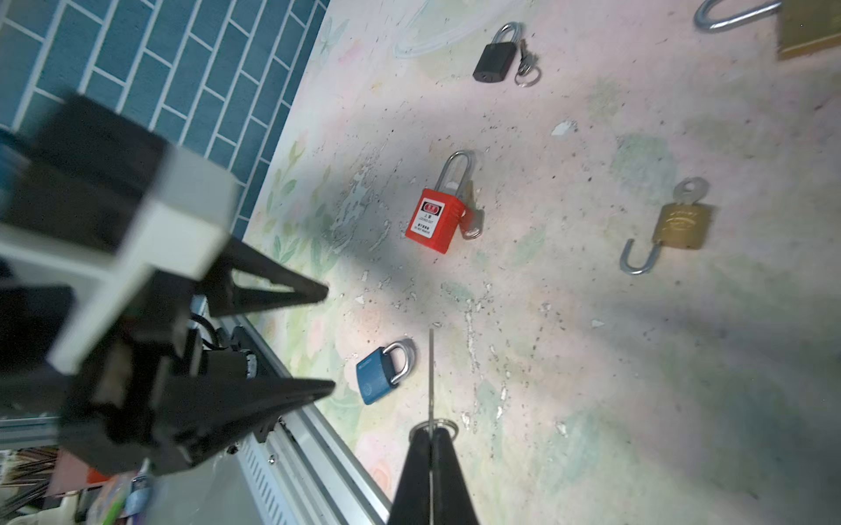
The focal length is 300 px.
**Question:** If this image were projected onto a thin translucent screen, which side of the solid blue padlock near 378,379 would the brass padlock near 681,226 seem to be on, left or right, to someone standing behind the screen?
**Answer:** left

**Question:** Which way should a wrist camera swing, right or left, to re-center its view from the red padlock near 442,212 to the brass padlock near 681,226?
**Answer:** right

